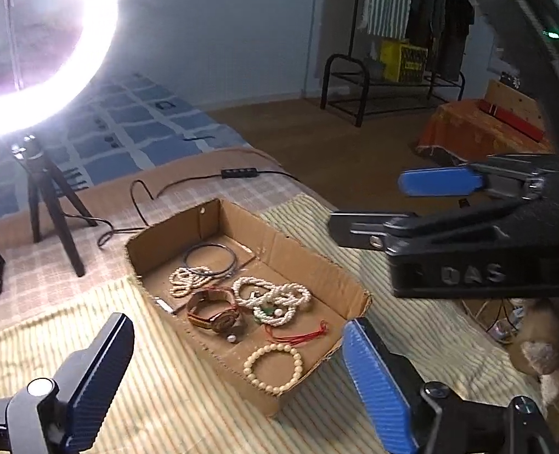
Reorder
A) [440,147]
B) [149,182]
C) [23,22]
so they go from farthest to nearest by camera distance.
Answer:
[440,147], [149,182], [23,22]

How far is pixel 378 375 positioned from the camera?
0.094m

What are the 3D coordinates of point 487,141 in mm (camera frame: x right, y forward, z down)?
(993, 1338, -397)

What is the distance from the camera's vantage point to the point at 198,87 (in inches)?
67.99

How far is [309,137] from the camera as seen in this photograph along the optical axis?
5.429 feet

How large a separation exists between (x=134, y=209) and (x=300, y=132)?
1.305 m

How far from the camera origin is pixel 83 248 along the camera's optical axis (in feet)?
1.464

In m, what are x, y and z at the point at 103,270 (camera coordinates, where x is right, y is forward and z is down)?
(-0.240, 0.417, 0.059)

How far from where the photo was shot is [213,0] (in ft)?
4.815

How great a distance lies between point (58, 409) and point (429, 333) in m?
0.430

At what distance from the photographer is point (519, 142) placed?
129.3 centimetres

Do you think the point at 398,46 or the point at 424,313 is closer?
the point at 424,313

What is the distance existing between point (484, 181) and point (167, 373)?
1.080 ft

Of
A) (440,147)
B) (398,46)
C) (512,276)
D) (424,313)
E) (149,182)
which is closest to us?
(512,276)

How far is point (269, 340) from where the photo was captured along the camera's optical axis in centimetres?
36.0

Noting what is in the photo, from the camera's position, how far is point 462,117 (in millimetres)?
1403

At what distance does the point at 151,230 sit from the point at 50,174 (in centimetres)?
16.0

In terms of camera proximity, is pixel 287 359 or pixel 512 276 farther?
pixel 287 359

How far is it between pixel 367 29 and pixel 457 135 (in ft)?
2.584

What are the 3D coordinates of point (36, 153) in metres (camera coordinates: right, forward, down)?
(-0.303, 0.340, -0.096)

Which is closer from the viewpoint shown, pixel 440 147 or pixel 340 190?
pixel 340 190

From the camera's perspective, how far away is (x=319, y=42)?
79.00 inches

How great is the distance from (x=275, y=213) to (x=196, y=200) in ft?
0.444
